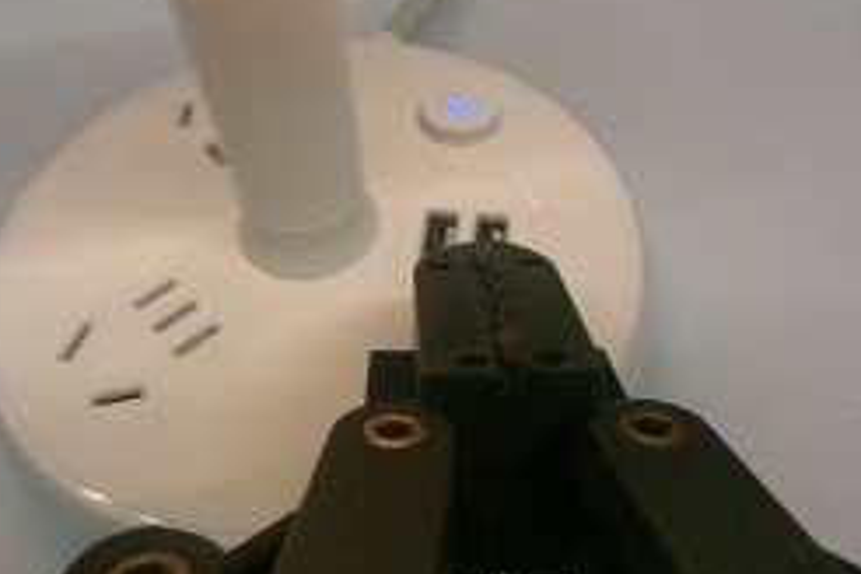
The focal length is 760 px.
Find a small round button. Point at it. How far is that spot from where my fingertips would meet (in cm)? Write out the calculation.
Where the fingertips would meet: pixel (470, 334), depth ≈ 11.4 cm
Small round button: pixel (460, 117), depth ≈ 14.9 cm
Forward = object depth - fingertip depth = 14.9 - 11.4 = 3.5 cm
Right of the fingertips ≈ 0.1 cm
Down from the fingertips ≈ -4.0 cm
Distance = √(forward² + right² + down²) = √(3.5² + 0.1² + (-4.0)²) = 5.3 cm
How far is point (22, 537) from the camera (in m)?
0.135
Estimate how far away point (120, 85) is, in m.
0.212
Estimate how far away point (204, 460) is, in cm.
10.9
